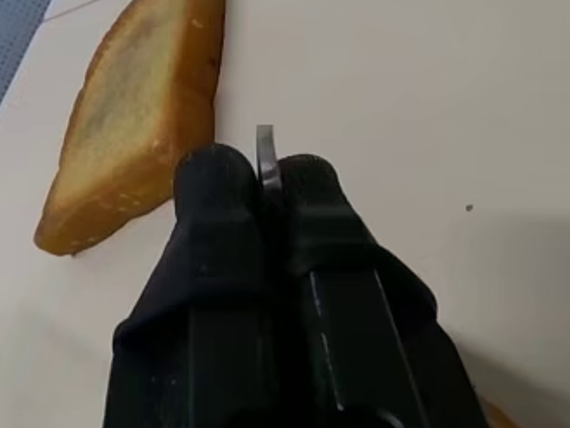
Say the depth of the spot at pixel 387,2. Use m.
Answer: Approximately 0.215 metres.
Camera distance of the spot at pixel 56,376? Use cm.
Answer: About 28.6 centimetres.
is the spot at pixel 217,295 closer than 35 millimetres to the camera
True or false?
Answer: False
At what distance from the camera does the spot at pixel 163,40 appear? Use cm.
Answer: It's 29.8 centimetres away.
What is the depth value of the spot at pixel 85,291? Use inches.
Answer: Roughly 11.7 inches from the viewpoint.
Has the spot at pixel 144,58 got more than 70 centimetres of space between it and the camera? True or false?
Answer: False
